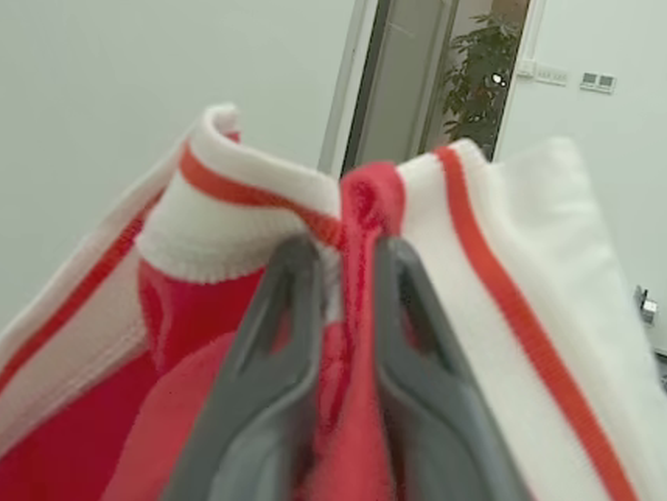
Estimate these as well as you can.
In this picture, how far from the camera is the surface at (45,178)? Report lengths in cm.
65.0cm or so.

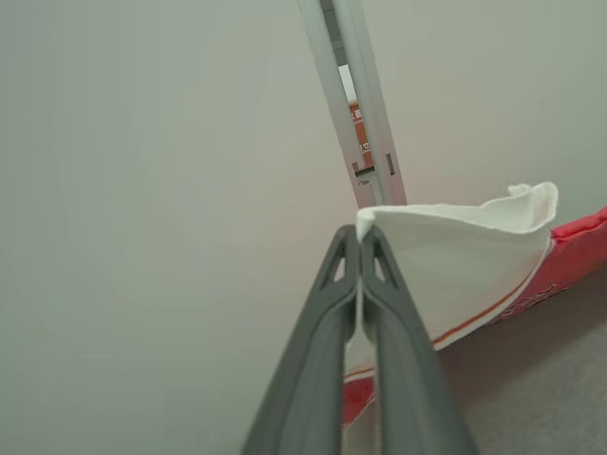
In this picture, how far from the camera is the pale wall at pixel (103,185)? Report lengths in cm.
48.0cm or so.

